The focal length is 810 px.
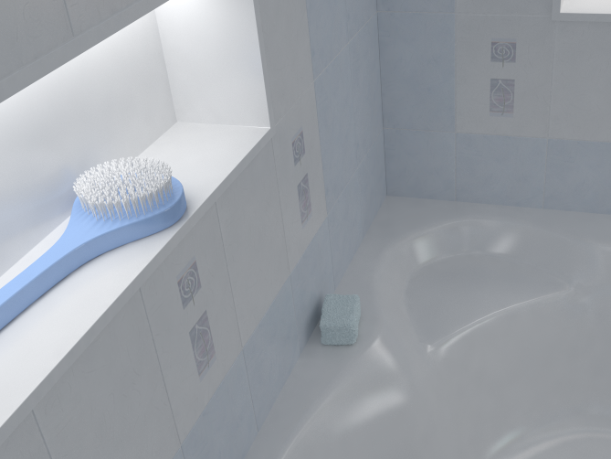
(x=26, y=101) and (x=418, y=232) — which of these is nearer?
(x=26, y=101)

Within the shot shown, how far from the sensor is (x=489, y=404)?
2.05 meters

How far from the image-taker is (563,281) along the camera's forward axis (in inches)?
83.4

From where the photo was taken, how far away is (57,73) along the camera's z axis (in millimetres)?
1265

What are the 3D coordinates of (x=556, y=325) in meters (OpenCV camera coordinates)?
(0.66, 0.25, 2.08)

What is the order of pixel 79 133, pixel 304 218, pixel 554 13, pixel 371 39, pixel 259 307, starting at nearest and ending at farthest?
pixel 79 133 → pixel 259 307 → pixel 304 218 → pixel 554 13 → pixel 371 39

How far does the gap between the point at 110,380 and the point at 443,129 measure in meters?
1.40

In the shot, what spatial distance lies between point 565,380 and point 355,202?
0.74 metres

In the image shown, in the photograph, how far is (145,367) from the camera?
3.94ft

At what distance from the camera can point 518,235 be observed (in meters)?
2.23

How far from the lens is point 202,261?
1.34m

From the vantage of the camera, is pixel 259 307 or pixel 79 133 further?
pixel 259 307

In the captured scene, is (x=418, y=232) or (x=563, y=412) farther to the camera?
(x=418, y=232)

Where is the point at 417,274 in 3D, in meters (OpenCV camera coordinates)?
(0.31, 0.12, 2.22)

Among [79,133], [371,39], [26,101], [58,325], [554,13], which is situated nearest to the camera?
[58,325]

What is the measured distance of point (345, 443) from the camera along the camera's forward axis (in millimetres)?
1714

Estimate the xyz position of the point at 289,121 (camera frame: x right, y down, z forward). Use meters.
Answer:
(-0.03, -0.22, 1.64)

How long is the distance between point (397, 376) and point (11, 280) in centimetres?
98

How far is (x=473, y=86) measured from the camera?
2.17 metres

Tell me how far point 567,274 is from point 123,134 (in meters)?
1.25

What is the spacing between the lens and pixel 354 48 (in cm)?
201

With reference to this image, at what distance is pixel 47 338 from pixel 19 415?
0.13m

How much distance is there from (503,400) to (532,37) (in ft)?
3.07
